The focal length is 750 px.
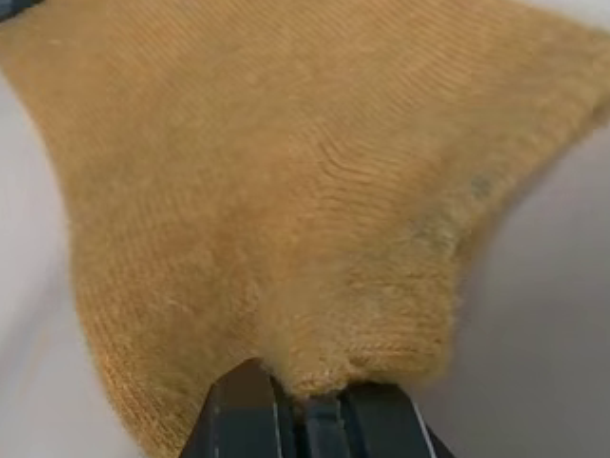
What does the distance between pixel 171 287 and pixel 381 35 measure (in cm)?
5.7

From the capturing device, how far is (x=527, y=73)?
0.372ft

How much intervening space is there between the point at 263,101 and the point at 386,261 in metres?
0.045

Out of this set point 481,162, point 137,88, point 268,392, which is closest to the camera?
point 268,392

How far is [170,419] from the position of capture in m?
0.093

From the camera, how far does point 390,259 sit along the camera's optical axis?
0.093 metres

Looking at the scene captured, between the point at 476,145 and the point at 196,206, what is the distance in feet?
0.135

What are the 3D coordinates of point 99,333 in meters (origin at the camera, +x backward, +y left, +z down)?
(-0.107, 0.030, 0.015)

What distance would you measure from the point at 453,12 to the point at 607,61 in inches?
1.05

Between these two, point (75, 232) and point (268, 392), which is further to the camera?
point (75, 232)

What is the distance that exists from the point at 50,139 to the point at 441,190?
80mm

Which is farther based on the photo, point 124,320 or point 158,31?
point 158,31

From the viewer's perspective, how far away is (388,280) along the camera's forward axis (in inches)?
3.52

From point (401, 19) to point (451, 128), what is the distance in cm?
2.9

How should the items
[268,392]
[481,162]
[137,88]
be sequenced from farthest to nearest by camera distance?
[137,88]
[481,162]
[268,392]

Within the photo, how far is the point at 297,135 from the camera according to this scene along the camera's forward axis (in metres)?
0.120

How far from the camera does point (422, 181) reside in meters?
0.104

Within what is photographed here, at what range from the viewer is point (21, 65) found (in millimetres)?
169

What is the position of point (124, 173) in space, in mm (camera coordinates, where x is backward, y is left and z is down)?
(-122, 30, -9)

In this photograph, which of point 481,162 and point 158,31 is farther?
point 158,31

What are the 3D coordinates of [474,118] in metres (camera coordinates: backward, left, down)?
(-0.110, -0.023, -0.015)

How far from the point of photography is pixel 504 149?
103 mm

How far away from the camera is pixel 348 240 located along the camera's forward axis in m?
0.101
